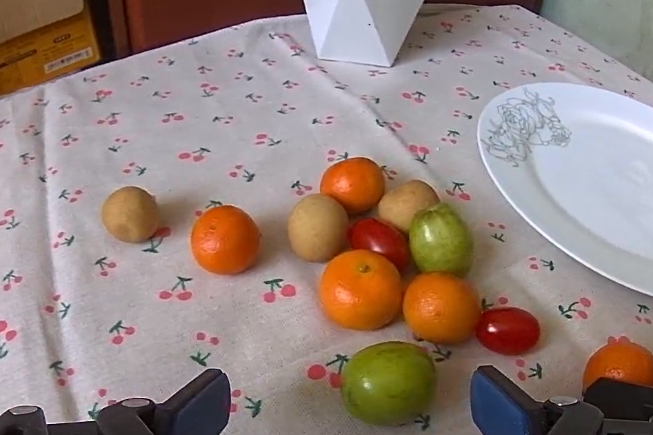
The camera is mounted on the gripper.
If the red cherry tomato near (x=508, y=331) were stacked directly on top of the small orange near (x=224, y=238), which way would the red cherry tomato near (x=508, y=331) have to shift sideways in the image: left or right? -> left
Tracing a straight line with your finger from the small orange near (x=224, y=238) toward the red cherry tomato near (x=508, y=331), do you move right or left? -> right
